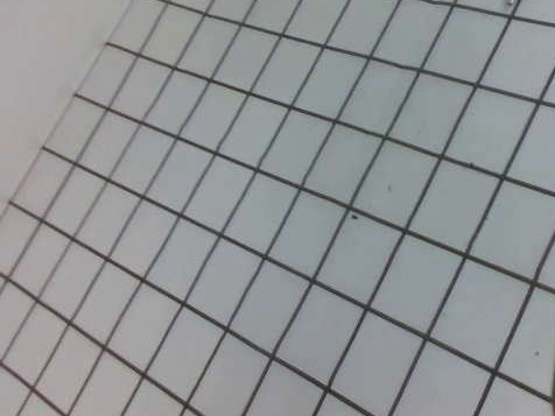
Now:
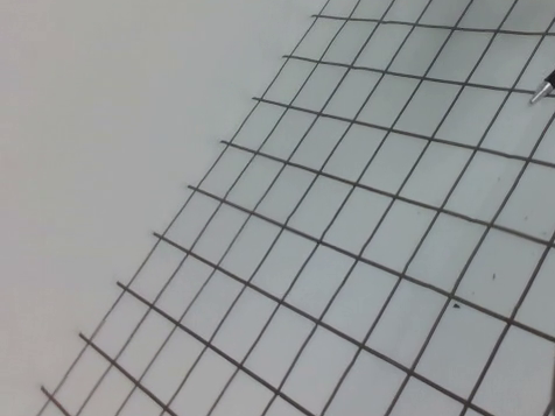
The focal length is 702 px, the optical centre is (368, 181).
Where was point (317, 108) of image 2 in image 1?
[202, 8]
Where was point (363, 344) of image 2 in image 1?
[266, 255]
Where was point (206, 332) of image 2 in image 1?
[104, 247]
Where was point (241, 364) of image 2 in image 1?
[144, 277]
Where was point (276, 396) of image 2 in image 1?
[183, 308]
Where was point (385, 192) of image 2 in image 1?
[280, 102]
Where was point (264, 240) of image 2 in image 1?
[157, 151]
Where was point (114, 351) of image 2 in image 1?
[8, 266]
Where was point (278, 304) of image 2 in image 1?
[177, 218]
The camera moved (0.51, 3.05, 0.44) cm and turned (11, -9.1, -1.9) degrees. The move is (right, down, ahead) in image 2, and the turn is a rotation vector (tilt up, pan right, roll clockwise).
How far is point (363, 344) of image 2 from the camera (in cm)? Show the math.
Match in image 1: (266, 255)
Lens distortion: small
With the camera's turn undone = (266, 255) rotated by (-11, 9.1, 1.9) degrees = (372, 393)
Shift in y = 393 − 344 = 49 px
Pixels from centre = 393 − 181 = 212 px
Depth = (focal length × move down − pixels from centre × move ahead) / shift = (702 × 3.05 − 212 × 0.44) / 49 = (2141.1 − 93.28) / 49 = 2047.82 / 49 = 41.8 cm
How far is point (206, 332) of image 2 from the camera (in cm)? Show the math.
Match in image 1: (104, 247)
Lens distortion: small
With the camera's turn undone = (104, 247) rotated by (-11, 9.1, 1.9) degrees = (214, 374)
Shift in y = 374 − 332 = 42 px
Pixels from centre = 374 − 181 = 193 px
Depth = (focal length × move down − pixels from centre × move ahead) / shift = (702 × 3.05 − 193 × 0.44) / 42 = (2141.1 − 84.92) / 42 = 2056.18 / 42 = 49.0 cm
